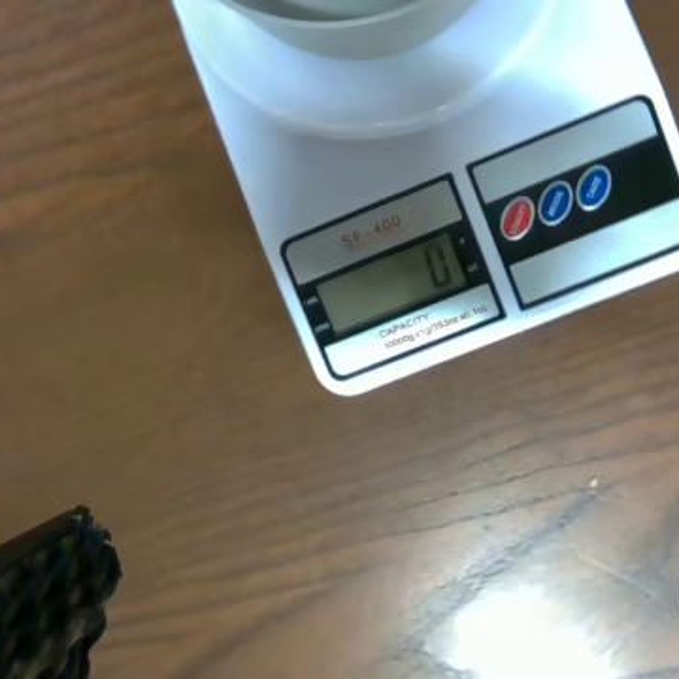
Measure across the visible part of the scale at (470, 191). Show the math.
Physical span ≈ 15.1 cm
Edge pixels: (247, 205), (648, 54)
Apparent span = √((648 - 247)² + (205 - 54)²) = 428 px
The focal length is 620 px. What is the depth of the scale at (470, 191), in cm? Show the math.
Distance from the camera = focal length · physical span / apparent span = 620 · 15.1 / 428 = 21.9 cm
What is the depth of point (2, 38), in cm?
26.1
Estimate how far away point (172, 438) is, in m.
0.249
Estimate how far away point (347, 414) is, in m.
0.242
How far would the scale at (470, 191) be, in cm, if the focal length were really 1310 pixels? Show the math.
Distance from the camera = focal length · physical span / apparent span = 1310 · 15.1 / 428 = 46.2 cm
